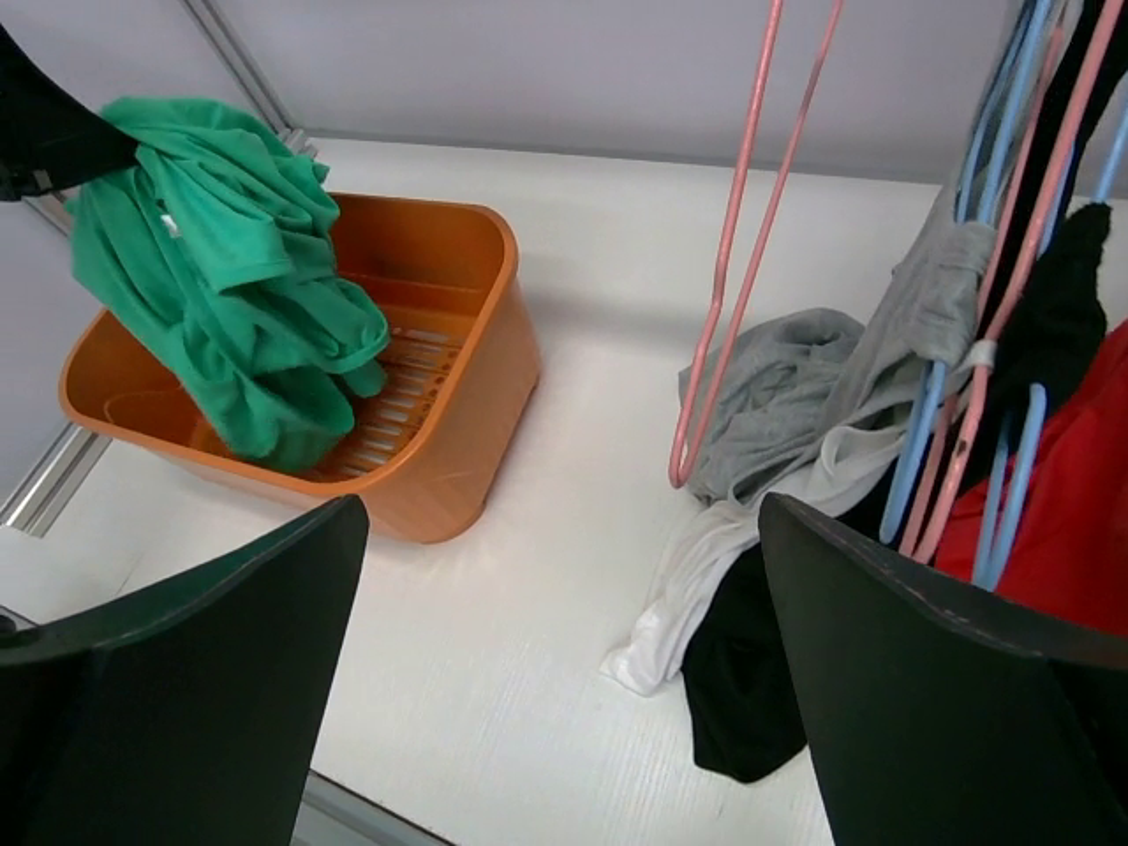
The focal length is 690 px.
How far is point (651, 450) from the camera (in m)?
0.613
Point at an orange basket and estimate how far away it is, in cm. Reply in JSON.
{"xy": [436, 263], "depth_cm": 66.0}
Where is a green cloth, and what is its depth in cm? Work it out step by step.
Pixel: (230, 289)
Edge pixels: (144, 345), (320, 187)
Size in the image = √((320 - 144)² + (345 - 187)²) = 237 px
Actual size ≈ 16.8 cm
Distance from the camera = focal length · actual size / size in the image = 690 · 16.8 / 237 = 48.9 cm
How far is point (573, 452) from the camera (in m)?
0.630
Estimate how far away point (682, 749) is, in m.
0.488
